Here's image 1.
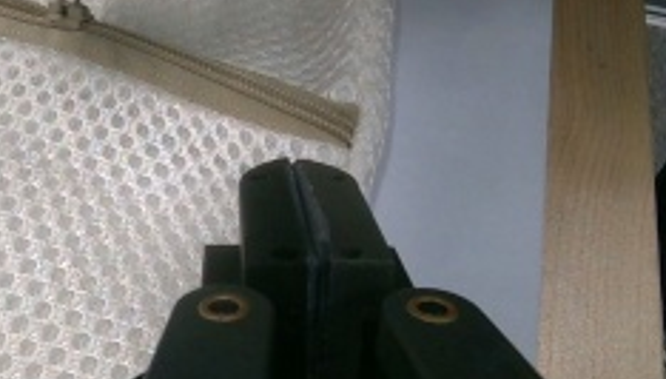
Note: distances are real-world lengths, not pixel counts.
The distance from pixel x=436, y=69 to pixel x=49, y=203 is 9.0 cm.
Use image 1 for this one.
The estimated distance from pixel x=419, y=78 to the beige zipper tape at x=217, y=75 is 4.8 cm.
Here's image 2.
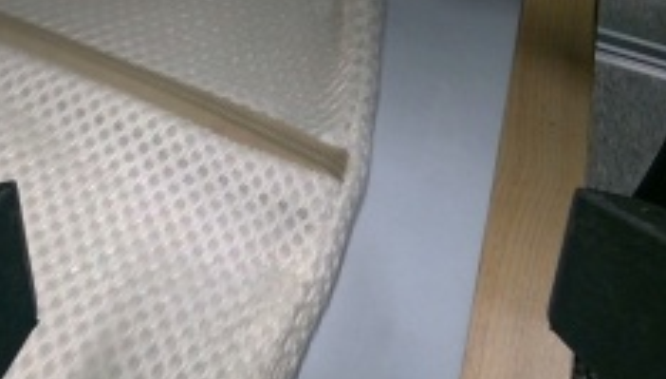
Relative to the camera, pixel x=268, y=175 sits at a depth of 15.0 cm.
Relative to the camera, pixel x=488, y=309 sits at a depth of 15.7 cm.
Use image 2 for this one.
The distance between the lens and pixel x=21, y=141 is 14.1 cm.
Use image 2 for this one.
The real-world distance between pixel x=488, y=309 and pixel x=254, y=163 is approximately 6.8 cm.
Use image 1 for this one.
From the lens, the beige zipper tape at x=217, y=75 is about 12.4 cm away.
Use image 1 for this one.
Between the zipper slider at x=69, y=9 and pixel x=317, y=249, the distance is 8.5 cm.
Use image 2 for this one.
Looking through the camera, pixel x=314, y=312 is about 13.8 cm away.
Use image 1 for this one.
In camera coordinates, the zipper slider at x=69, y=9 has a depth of 12.4 cm.
